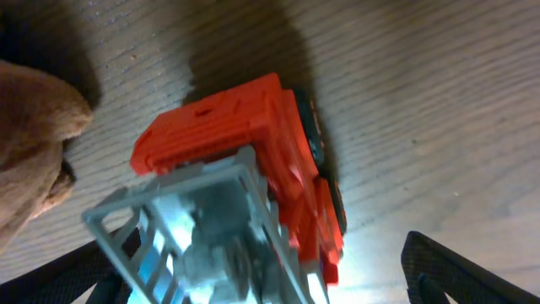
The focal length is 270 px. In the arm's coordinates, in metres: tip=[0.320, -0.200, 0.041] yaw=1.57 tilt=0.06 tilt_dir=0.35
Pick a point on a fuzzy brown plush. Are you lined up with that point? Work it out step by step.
Fuzzy brown plush: pixel (45, 113)
Going straight down, the gripper lands at: (266, 170)
Offset right in the image ≈ -0.084 m
Offset up in the image ≈ 0.039 m
Image right, in the arm's axes = (cos(yaw), sin(yaw)) = (cos(1.57), sin(1.57)) = (0.001, 1.000)
Image up, in the arm's axes = (-sin(yaw), cos(yaw)) = (-1.000, 0.001)
Move = offset right × image right + offset up × image up = -0.084 × (0.001, 1.000) + 0.039 × (-1.000, 0.001) = (-0.039, -0.084) m
Target = tip + move = (0.320, -0.200) + (-0.039, -0.084) = (0.281, -0.284) m
Distance to move = √((-0.039)² + (-0.084)²) = 0.093 m
Lined up (within 0.02 m)? 0.093 ≥ 0.02, so no
